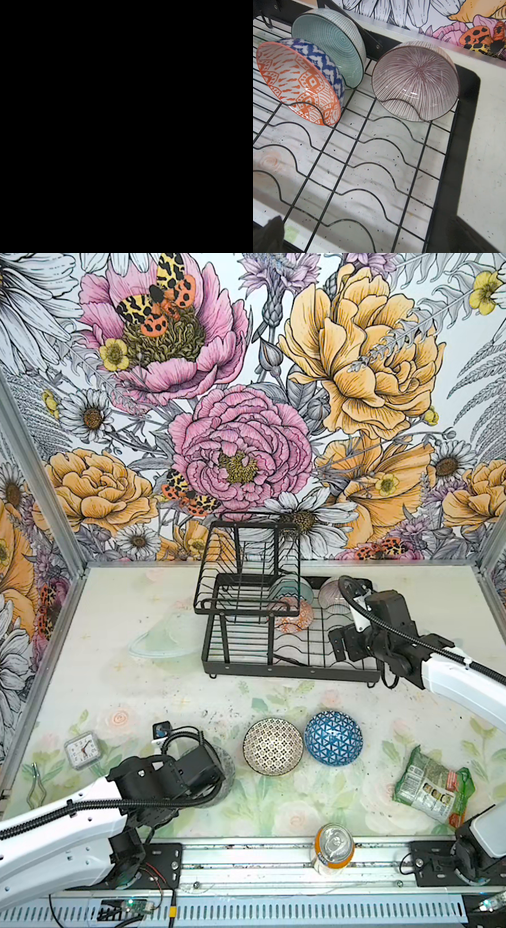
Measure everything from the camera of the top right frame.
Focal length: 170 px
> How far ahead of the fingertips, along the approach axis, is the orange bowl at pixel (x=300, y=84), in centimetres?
I'd say 19.7 cm.
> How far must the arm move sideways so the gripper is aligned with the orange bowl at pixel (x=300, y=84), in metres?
Looks like 0.097 m left.
